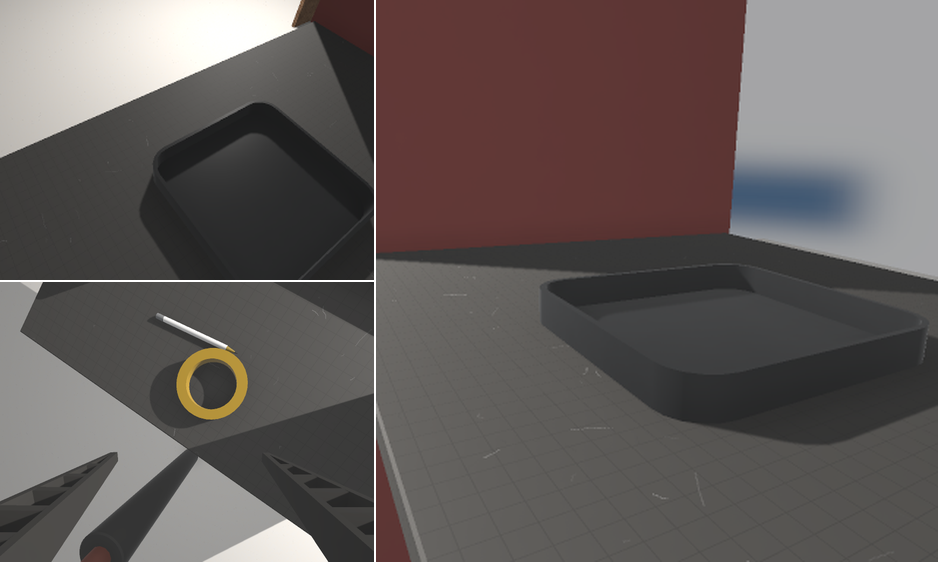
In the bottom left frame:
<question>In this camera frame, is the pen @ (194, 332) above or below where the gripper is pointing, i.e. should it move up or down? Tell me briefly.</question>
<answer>Shift up.</answer>
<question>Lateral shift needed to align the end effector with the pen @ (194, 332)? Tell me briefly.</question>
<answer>0.7 cm right, roughly.</answer>
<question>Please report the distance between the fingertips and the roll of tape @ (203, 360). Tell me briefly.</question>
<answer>Roughly 20.5 cm.</answer>
